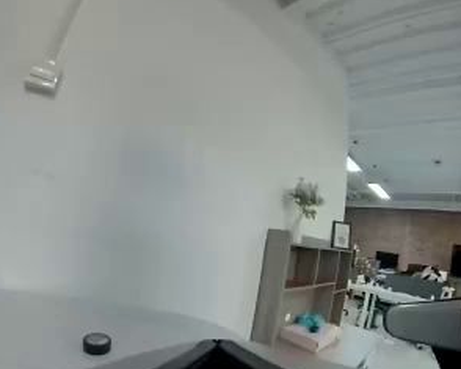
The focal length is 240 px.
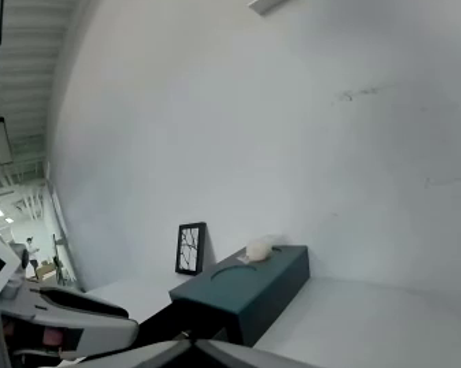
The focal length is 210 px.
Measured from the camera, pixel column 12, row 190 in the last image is 248.0 centimeters away.
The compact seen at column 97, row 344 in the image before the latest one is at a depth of 29.3 centimeters.
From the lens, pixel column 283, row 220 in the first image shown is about 119.6 centimeters away.
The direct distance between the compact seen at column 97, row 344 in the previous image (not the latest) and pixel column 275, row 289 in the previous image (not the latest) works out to 83.9 centimeters.
